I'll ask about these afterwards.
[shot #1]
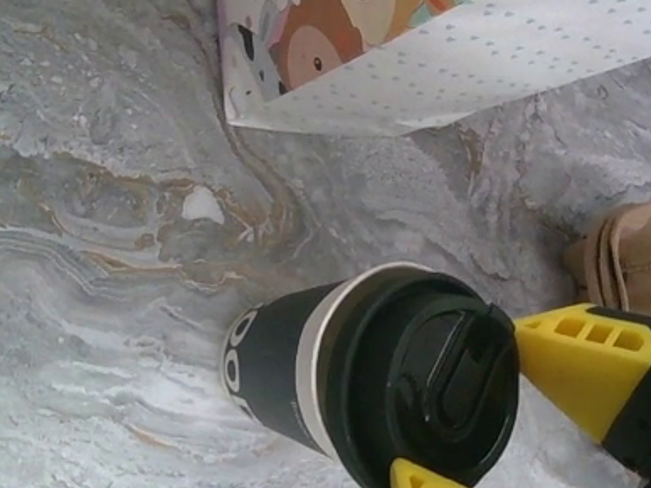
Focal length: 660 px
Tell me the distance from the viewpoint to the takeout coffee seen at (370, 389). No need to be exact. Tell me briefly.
224mm or so.
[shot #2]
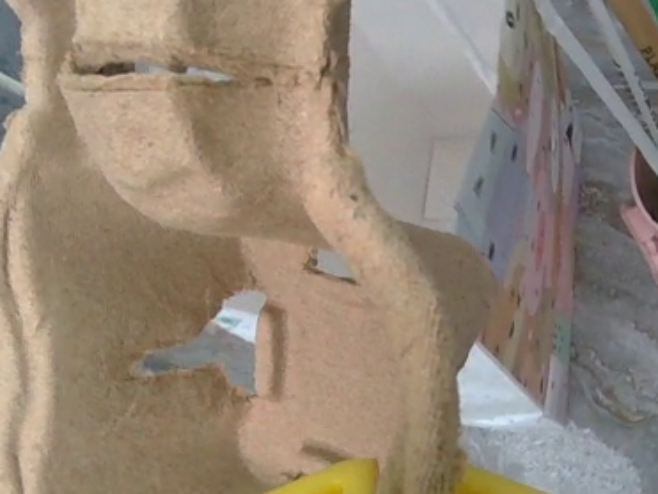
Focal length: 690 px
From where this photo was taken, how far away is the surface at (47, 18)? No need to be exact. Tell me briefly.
About 111mm.
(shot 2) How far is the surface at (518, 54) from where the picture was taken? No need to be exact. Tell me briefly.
Looks like 230mm.
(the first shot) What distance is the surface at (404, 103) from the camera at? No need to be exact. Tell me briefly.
304mm from the camera.
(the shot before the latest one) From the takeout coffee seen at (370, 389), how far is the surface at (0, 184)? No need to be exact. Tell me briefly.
Around 178mm.
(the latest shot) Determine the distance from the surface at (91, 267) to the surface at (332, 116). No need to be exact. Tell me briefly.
Best guess: 73mm.
